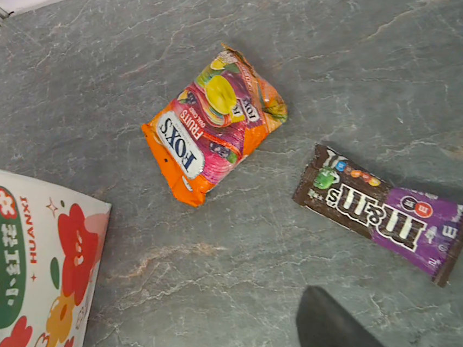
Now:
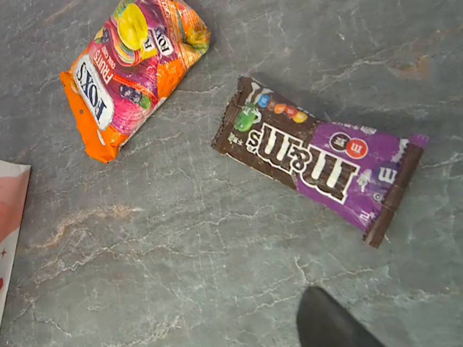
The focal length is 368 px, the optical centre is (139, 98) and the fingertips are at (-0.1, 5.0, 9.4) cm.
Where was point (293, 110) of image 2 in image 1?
[368, 175]
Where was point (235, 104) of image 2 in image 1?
[314, 166]
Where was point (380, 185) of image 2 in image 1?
[444, 239]
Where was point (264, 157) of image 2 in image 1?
[343, 211]
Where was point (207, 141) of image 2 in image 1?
[287, 194]
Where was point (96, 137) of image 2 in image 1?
[181, 183]
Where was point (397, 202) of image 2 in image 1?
[457, 253]
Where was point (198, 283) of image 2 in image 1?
[283, 313]
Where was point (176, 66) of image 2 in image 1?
[260, 130]
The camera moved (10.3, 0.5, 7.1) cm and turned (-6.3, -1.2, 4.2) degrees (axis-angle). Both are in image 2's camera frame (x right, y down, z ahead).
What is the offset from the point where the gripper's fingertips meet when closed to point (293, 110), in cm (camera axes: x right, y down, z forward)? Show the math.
Same point in image 1: (368, 175)
Lens distortion: small
With the camera's turn undone = (368, 175) rotated by (6.3, 1.2, -4.2) degrees = (379, 117)
Shift in x = 379 - 293 = 86 px
Pixels from centre = 379 - 139 = 240 px
Depth = (focal length * move right - pixels from centre * move ahead) / shift = (368 * 10.3 - 240 * 7.1) / 86 = (3790.4 - 1704) / 86 = 2086.4 / 86 = 24.3 cm
Right of the camera = (x - centre x) * depth / focal length = (293 - 139) * 24.3 / 368 = 10.2 cm
Down from the camera = (y - centre y) * depth / focal length = (110 - 98) * 24.3 / 368 = 0.8 cm
Offset = (right, down, depth) - fingertips = (10.2, 0.8, 24.3) - (-0.1, 5.0, 9.4) = (10.3, -4.2, 14.9) cm
Would the fingertips close on that exact spot? no
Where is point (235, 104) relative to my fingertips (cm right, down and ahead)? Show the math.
Same point in image 1: (314, 166)
Lens distortion: small
With the camera's turn undone = (314, 166) rotated by (6.3, 1.2, -4.2) degrees = (324, 112)
Shift in x = 324 - 235 = 89 px
Pixels from centre = 324 - 139 = 185 px
Depth = (focal length * move right - pixels from centre * move ahead) / shift = (368 * 10.3 - 185 * 7.1) / 89 = (3790.4 - 1313.5) / 89 = 2476.9 / 89 = 27.8 cm
Right of the camera = (x - centre x) * depth / focal length = (235 - 139) * 27.8 / 368 = 7.3 cm
Down from the camera = (y - centre y) * depth / focal length = (104 - 98) * 27.8 / 368 = 0.5 cm
Offset = (right, down, depth) - fingertips = (7.3, 0.5, 27.8) - (-0.1, 5.0, 9.4) = (7.4, -4.5, 18.4) cm
Would the fingertips close on that exact spot? no
